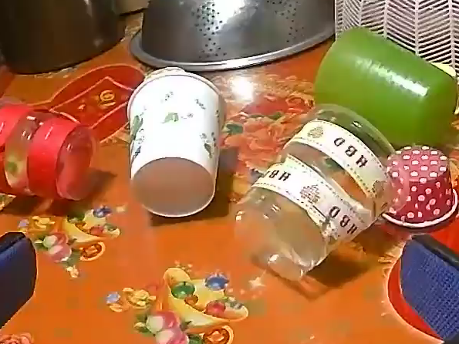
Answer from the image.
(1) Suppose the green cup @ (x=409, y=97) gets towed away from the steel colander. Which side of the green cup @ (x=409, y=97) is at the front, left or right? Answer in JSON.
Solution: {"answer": "right"}
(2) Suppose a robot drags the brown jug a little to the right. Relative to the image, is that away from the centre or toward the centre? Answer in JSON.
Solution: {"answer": "toward the centre"}
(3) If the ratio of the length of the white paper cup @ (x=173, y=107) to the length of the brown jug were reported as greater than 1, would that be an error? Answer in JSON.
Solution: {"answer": "yes"}
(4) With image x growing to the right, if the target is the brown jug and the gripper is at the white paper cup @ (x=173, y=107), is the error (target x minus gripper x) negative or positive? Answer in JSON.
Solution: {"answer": "negative"}
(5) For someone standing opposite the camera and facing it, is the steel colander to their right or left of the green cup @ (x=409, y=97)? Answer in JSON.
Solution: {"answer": "right"}
